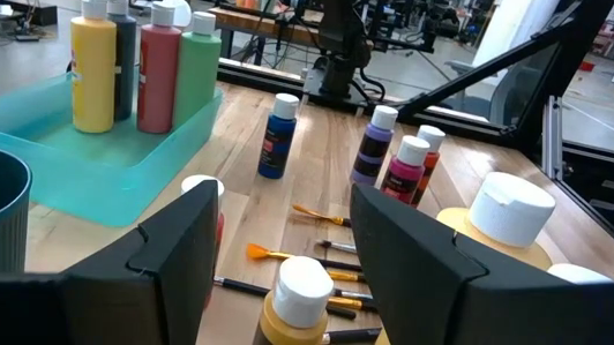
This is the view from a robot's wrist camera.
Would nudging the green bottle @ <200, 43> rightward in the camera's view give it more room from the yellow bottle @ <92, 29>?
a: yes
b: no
a
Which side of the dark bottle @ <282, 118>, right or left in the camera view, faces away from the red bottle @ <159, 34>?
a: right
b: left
a
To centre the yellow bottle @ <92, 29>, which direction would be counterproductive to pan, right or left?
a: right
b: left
a
